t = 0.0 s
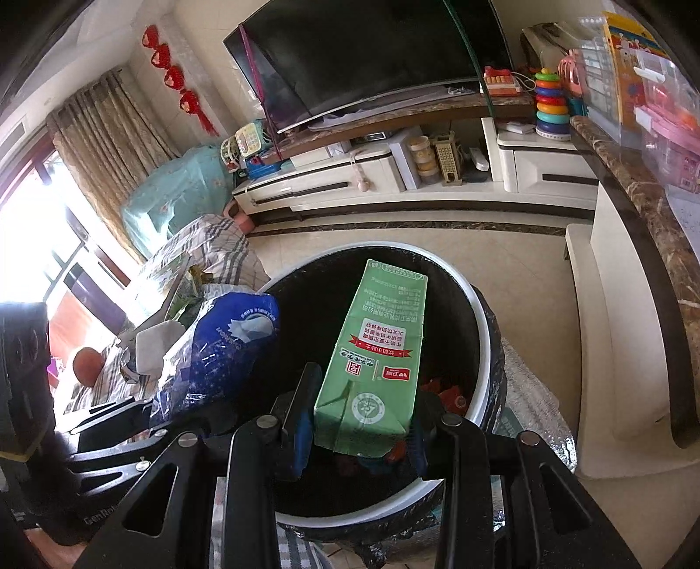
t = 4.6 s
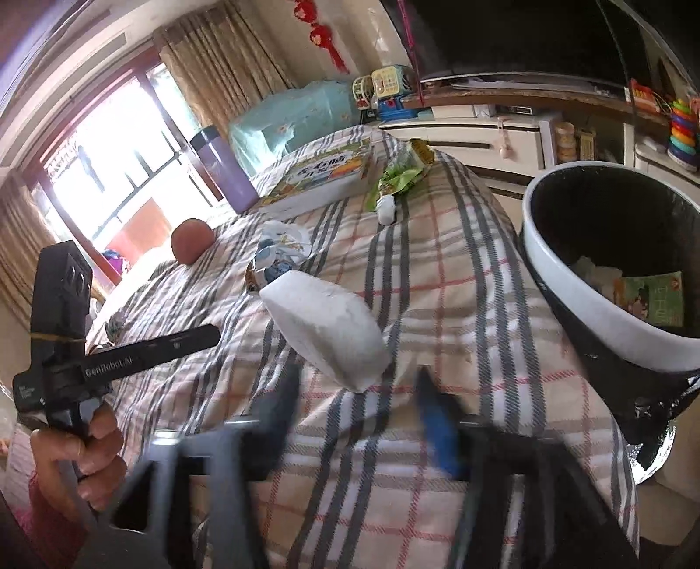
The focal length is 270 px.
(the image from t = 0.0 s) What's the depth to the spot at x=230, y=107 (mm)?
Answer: I'd say 1371mm.
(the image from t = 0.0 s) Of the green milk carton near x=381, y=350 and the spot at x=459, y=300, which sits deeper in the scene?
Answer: It would be the spot at x=459, y=300.
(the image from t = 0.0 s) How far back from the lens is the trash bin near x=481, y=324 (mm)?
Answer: Maybe 123mm.
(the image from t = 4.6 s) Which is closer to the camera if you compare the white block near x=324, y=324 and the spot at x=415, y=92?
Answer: The white block near x=324, y=324 sits closer.
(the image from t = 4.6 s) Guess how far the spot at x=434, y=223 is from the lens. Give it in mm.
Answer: I'd say 209mm.
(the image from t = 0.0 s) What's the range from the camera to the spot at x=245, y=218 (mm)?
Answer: Roughly 1634mm from the viewpoint.
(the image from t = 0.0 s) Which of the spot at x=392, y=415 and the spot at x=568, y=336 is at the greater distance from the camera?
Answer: I think the spot at x=568, y=336.
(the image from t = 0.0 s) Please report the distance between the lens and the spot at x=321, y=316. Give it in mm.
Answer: The camera is 246mm from the spot at x=321, y=316.
